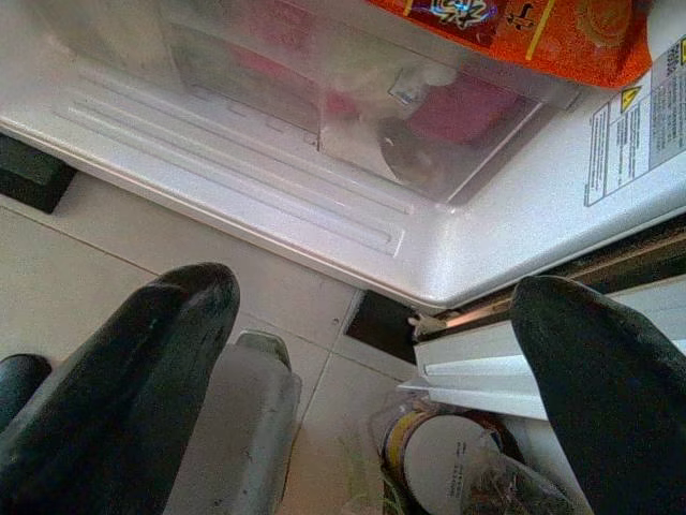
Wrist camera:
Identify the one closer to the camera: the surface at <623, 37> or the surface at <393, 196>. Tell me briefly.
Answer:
the surface at <623, 37>
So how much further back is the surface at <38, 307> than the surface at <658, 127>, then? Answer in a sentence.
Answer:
My estimate is 33.2 cm.
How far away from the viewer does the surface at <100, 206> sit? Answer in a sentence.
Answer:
It's about 57.3 cm away.
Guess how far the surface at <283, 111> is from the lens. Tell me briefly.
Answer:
Close to 46.6 cm.
